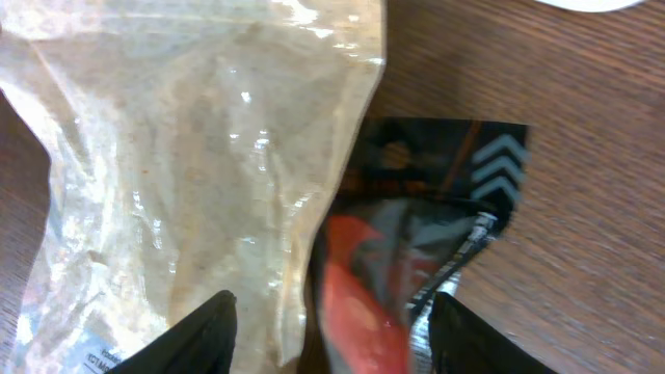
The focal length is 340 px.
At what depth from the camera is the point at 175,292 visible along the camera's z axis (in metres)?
0.141

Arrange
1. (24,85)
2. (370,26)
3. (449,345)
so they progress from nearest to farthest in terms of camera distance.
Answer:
(449,345), (370,26), (24,85)

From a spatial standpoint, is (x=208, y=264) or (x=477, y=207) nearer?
(x=477, y=207)

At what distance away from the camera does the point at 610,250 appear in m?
0.120

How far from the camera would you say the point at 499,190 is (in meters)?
0.105

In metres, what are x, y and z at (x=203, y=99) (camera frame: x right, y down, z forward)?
(-0.056, -0.039, 0.150)

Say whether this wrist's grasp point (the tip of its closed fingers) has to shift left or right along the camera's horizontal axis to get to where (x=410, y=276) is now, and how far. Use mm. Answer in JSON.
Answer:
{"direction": "right", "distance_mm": 26}

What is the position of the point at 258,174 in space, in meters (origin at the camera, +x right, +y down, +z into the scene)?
(-0.030, -0.005, 0.144)

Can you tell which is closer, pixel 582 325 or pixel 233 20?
pixel 582 325

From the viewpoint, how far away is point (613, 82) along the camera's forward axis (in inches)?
4.76

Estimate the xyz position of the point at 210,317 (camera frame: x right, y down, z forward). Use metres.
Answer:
(-0.027, 0.030, 0.076)

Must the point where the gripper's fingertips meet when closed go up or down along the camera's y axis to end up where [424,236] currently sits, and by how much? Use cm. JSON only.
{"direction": "up", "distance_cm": 1.8}

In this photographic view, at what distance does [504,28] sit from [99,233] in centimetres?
19.2

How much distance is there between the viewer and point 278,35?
0.146 metres

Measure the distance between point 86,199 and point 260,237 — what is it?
8.7 cm

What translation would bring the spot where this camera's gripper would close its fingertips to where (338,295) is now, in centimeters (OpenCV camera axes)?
(0.3, 0.4, 2.3)

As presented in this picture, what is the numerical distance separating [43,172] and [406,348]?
19.2 cm

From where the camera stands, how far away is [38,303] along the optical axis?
153mm

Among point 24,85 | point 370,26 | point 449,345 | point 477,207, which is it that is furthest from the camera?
point 24,85

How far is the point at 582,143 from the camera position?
12.3 cm

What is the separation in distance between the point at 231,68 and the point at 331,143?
0.187ft

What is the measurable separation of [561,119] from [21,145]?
252 mm

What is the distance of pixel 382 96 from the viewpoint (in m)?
0.137

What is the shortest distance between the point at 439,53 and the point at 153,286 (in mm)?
152

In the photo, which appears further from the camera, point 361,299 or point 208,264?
point 208,264

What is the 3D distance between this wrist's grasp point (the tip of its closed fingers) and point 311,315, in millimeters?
41

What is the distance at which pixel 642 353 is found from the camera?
0.387 feet
